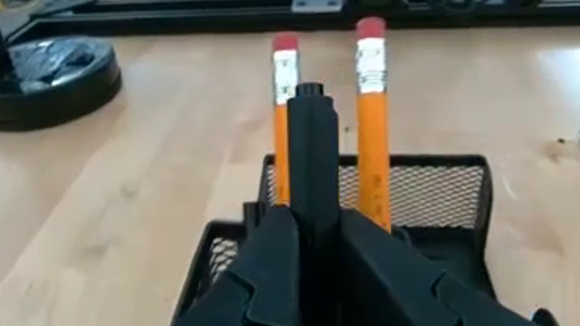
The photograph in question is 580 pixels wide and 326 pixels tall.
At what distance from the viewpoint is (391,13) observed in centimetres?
49.6

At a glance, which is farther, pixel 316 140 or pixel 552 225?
pixel 552 225

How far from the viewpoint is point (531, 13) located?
484mm

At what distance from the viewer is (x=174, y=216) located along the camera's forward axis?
0.292 metres

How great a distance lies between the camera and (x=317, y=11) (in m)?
0.501

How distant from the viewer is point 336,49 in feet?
1.546

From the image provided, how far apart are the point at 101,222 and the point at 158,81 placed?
184 millimetres

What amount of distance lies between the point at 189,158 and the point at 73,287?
117 millimetres

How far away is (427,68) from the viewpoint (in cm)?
43.0

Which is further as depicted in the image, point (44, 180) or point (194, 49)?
point (194, 49)

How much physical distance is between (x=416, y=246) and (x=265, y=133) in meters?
0.144

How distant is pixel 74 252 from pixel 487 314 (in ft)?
0.827

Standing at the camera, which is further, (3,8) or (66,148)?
(3,8)

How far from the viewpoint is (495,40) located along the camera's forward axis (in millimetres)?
466

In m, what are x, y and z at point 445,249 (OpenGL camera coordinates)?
(0.076, -0.042, -0.256)

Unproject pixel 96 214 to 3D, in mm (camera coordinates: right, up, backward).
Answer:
(-114, -30, -297)

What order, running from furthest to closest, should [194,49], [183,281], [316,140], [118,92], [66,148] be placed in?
1. [194,49]
2. [118,92]
3. [66,148]
4. [183,281]
5. [316,140]

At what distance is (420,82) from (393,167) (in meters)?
0.191

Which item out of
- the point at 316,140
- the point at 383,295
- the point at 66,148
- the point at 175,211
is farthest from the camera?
the point at 66,148

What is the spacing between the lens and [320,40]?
1.609 feet

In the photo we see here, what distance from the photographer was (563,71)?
1.344 feet

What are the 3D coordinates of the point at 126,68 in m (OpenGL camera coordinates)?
(-0.152, 0.088, -0.466)

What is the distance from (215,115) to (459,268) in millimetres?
213
